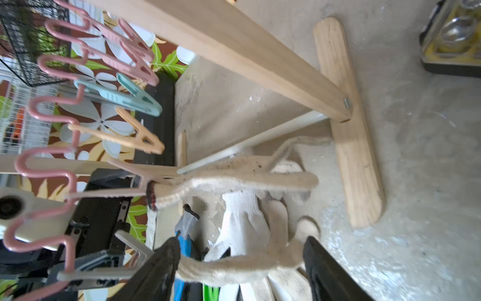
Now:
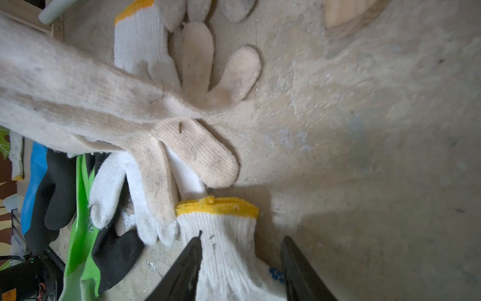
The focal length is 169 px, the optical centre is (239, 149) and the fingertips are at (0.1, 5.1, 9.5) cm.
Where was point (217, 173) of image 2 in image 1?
[304, 297]
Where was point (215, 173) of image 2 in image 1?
[303, 297]
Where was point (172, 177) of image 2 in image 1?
[274, 295]
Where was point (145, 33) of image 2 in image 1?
[244, 196]
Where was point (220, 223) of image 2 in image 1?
out of view
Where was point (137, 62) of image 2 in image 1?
[241, 212]
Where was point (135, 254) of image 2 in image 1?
out of view
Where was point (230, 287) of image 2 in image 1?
out of view
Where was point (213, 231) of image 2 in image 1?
out of view
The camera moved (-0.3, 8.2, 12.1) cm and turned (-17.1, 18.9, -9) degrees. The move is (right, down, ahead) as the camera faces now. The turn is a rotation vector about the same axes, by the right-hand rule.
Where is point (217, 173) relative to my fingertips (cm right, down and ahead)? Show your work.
Match in image 1: (304, 297)
Lens distortion: small, but non-square pixels can throw off triangulation
Depth by eye ≈ 12.1 cm
Right of the camera = (x - centre x) × depth / focal length = (217 - 239) × 12.1 / 169 = -1.6 cm
Down from the camera = (y - centre y) × depth / focal length = (173 - 149) × 12.1 / 169 = 1.7 cm
From the fingertips = (right, down, depth) - fingertips = (-1.6, 1.7, 12.1) - (0.1, 5.1, 9.5) = (-1.7, -3.4, 2.6) cm
Would the fingertips close on that exact spot? no
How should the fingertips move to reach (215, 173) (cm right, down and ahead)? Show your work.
Match in image 1: (303, 297)
Lens distortion: small, but non-square pixels can throw off triangulation
Depth by eye ≈ 12.1 cm
Right of the camera = (x - centre x) × depth / focal length = (215 - 239) × 12.1 / 169 = -1.7 cm
Down from the camera = (y - centre y) × depth / focal length = (173 - 149) × 12.1 / 169 = 1.7 cm
From the fingertips = (right, down, depth) - fingertips = (-1.7, 1.7, 12.1) - (0.1, 5.1, 9.5) = (-1.8, -3.4, 2.6) cm
Would the fingertips close on that exact spot? no
